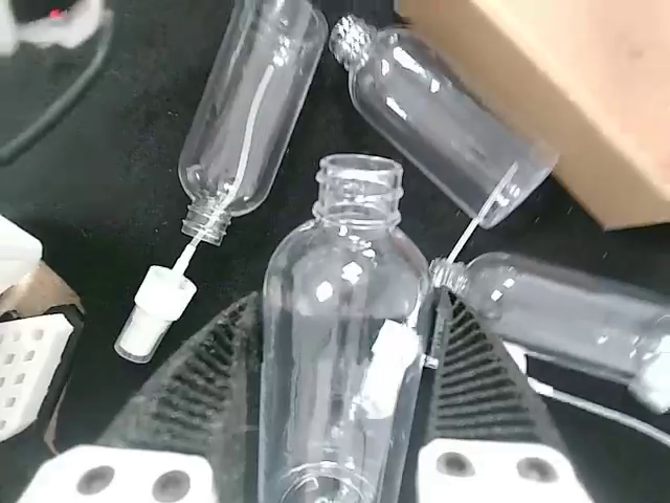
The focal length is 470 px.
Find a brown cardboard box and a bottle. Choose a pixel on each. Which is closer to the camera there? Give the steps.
Brown cardboard box: pixel (580, 105), depth: about 18.2 cm
Bottle: pixel (403, 91), depth: about 20.8 cm
Comparison: 18.2 < 20.8
Answer: brown cardboard box
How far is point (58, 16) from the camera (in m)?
0.24
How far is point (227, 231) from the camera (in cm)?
23.5
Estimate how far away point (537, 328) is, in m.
0.20
